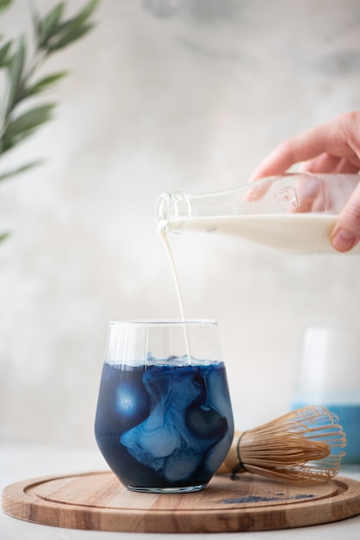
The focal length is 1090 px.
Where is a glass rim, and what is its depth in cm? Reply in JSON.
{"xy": [164, 322], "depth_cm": 64.9}
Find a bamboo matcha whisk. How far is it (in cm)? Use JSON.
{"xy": [289, 448], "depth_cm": 69.6}
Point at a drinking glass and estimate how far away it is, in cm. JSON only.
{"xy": [164, 405], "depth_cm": 63.2}
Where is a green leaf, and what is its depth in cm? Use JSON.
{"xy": [15, 74], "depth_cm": 90.3}
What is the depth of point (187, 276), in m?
0.959
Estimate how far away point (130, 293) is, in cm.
97.3
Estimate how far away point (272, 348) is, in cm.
93.9
